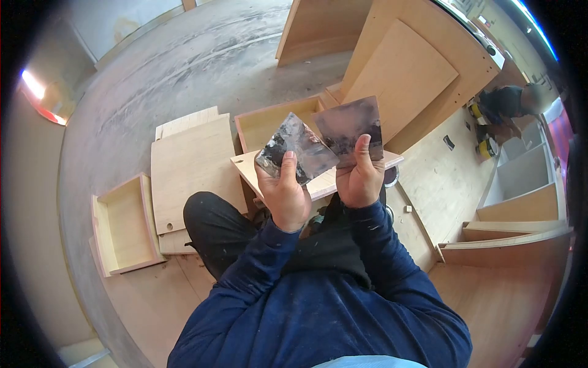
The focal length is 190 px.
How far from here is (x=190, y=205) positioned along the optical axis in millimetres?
463

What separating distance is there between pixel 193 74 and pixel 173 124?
475mm

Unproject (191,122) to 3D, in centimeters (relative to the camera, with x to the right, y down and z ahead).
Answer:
(-50.1, -29.8, 80.2)

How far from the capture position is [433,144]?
37.90 inches

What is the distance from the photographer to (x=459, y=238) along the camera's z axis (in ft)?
2.68

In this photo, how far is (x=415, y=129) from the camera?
2.128ft

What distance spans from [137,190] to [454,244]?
61.02 inches

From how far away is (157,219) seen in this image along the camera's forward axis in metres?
0.68

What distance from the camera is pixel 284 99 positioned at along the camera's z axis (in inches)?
39.95

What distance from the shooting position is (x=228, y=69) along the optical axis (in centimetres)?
101.1

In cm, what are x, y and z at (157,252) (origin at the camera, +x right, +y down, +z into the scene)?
(-59.3, 30.6, 63.0)

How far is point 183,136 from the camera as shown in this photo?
77.5cm

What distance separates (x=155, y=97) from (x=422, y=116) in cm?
150.2

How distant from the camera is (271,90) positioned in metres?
1.02

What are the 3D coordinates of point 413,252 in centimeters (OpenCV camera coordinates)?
(68.3, 39.2, 85.5)
